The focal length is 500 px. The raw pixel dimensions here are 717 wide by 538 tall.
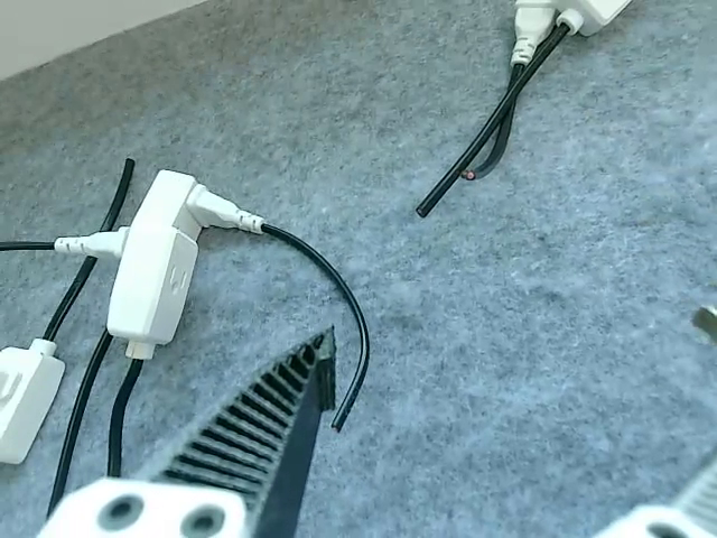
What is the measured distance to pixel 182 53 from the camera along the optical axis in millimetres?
359

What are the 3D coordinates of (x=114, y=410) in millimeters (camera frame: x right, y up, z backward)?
(-105, -61, -219)

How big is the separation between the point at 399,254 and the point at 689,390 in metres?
0.12

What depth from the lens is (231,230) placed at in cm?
26.0

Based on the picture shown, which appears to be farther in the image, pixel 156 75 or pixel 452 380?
pixel 156 75

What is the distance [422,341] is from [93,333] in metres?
0.17

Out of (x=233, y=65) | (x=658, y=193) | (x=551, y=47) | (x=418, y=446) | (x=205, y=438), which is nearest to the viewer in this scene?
(x=205, y=438)

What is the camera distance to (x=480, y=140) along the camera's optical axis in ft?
0.77

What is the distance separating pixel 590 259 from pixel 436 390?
0.260 ft

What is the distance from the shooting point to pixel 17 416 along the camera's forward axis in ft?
0.73

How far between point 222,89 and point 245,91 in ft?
0.06

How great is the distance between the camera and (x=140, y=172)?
0.31 metres

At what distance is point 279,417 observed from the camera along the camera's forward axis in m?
0.10

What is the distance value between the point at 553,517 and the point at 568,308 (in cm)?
7.3

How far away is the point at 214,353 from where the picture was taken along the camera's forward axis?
0.23m

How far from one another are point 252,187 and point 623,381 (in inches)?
7.69

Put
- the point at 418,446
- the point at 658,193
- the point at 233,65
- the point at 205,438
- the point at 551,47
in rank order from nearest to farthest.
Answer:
the point at 205,438
the point at 418,446
the point at 658,193
the point at 551,47
the point at 233,65

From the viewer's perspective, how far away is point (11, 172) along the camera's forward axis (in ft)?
1.14

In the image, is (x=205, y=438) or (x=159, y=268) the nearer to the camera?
(x=205, y=438)

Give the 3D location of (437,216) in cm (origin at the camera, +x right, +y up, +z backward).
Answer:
(3.6, 2.4, -22.8)

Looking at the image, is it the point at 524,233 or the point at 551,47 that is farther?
the point at 551,47

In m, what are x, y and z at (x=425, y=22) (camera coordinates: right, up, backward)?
(0.040, 0.146, -0.300)

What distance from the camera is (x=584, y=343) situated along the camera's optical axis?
7.22 inches
